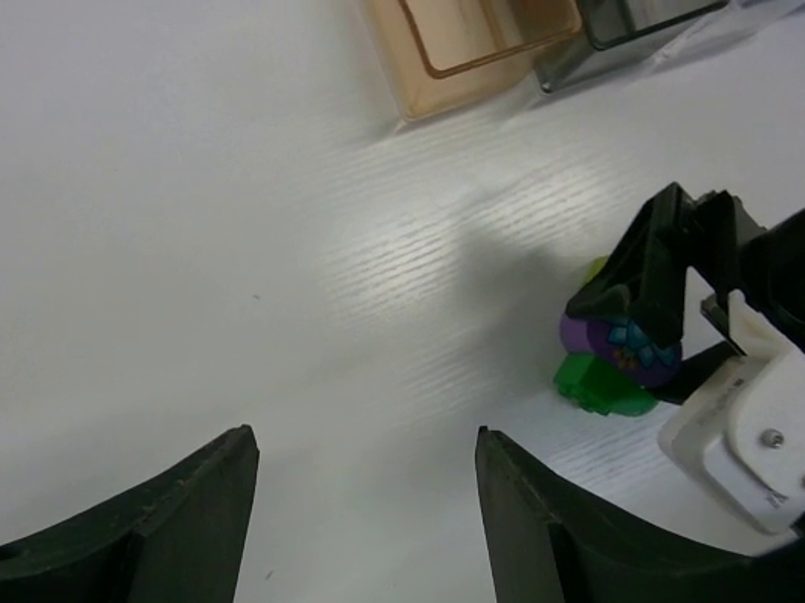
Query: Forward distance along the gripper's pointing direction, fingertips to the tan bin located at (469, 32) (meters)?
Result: 0.278 meters
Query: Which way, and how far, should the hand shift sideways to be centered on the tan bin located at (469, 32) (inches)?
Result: 2.1 inches to the right
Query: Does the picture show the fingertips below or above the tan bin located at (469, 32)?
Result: below
